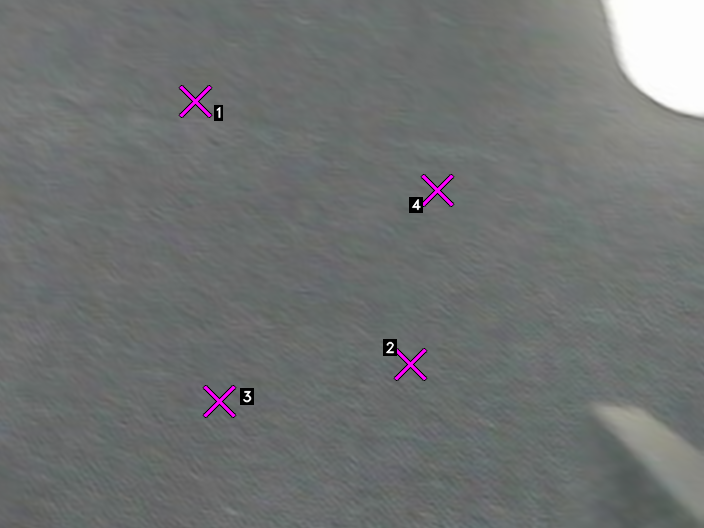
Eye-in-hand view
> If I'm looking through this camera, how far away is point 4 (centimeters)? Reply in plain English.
Roughly 45.0 centimeters from the viewpoint.
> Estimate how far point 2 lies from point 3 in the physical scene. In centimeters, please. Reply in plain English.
Straight line: 6.4 centimeters.
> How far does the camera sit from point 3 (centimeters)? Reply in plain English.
Around 39.7 centimeters.
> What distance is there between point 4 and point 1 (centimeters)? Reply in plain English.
About 10.2 centimeters, straight-line.
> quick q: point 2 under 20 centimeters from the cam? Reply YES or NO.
NO
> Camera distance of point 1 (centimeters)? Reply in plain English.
It's roughly 47.2 centimeters from the lens.
